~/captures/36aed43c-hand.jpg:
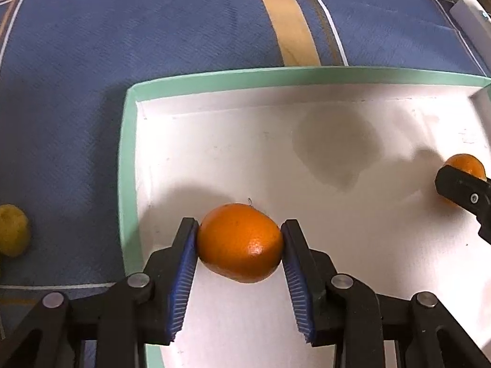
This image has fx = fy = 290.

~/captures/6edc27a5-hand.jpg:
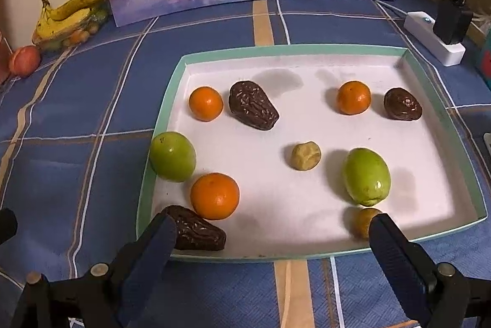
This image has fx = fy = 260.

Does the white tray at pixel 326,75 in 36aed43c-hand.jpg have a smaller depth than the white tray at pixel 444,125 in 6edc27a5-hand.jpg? Yes
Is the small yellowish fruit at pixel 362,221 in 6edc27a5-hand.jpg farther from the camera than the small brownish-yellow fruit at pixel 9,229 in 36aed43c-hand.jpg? Yes
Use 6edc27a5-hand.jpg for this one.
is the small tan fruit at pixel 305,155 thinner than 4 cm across Yes
